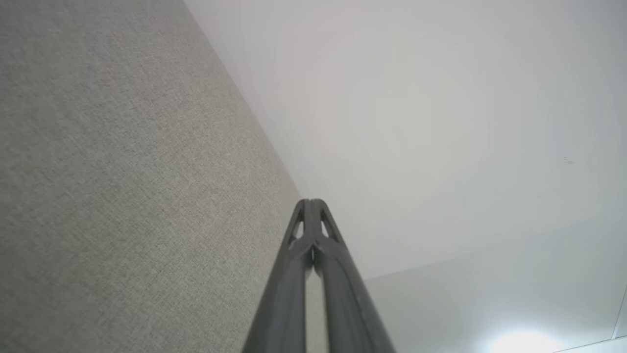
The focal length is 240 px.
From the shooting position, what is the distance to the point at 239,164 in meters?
0.307

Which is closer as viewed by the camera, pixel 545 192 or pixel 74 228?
pixel 74 228

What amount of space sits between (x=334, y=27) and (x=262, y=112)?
0.255m

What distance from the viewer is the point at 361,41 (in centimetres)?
51.7

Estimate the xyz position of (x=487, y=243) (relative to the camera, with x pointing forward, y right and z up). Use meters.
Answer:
(0.731, 0.540, -0.234)

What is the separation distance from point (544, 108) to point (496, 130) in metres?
0.100

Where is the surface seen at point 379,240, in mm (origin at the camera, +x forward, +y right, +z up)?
(790, 220, -240)

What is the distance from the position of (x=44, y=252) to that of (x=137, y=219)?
0.052m

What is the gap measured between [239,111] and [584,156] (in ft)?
2.564

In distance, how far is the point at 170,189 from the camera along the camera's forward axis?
20.2cm

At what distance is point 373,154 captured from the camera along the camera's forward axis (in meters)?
0.641

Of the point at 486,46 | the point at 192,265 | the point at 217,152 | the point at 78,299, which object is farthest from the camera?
the point at 486,46

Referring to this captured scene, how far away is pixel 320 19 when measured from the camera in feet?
1.666

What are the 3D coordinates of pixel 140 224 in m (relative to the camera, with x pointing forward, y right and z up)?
(0.170, -0.121, -0.040)

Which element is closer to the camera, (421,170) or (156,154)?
(156,154)

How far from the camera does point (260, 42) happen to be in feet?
1.777

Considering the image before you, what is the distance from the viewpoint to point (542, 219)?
0.654 m

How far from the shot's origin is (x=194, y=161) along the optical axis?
23.9cm

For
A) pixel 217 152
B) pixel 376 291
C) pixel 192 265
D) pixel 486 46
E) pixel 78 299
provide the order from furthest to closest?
pixel 376 291 → pixel 486 46 → pixel 217 152 → pixel 192 265 → pixel 78 299

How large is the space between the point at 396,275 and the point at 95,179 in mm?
915

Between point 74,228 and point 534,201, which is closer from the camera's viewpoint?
point 74,228

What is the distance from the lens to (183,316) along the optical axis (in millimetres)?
173

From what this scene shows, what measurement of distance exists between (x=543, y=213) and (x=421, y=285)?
44.7 cm
